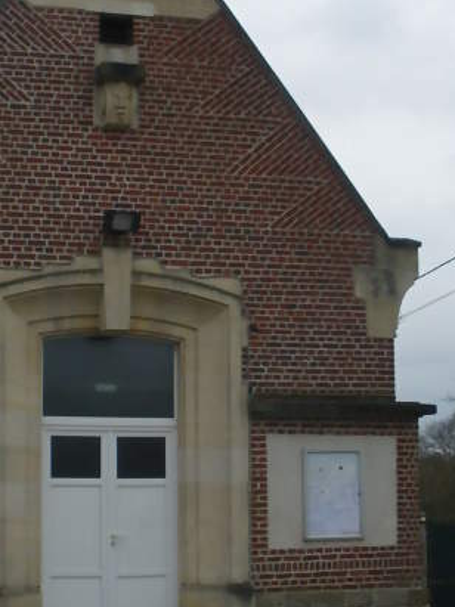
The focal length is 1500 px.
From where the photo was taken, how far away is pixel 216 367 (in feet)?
55.9

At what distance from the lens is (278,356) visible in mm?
17335

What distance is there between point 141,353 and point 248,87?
3.41 m

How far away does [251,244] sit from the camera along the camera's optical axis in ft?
57.1

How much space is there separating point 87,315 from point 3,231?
1.33 metres

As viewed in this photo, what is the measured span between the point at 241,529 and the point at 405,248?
4.01 metres

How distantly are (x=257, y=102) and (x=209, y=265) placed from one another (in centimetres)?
210

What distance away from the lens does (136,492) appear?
16.9 meters

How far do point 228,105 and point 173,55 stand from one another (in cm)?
87

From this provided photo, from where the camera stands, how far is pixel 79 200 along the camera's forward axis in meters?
16.8

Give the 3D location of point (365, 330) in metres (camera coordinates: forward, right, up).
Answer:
(17.83, 1.63, -0.31)

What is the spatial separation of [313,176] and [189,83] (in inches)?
72.6

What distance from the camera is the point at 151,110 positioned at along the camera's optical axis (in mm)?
17247

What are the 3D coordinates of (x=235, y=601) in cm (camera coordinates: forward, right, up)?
(1659, 9, -330)

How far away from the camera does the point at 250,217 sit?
1748 cm

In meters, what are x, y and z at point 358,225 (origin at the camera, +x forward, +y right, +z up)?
(17.97, 1.56, 0.94)

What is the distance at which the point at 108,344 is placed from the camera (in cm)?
1698

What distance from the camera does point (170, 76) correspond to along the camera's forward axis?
17384 mm
